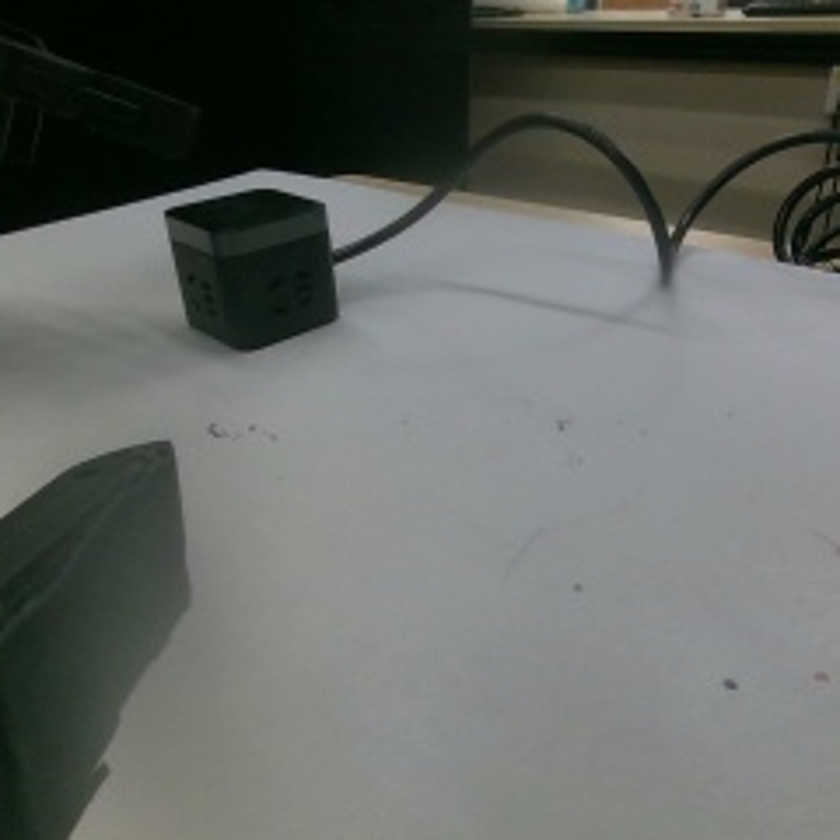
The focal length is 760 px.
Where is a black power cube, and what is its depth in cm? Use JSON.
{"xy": [250, 236], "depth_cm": 32.7}
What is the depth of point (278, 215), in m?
0.338
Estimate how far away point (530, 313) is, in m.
0.373
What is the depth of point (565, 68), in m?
1.494
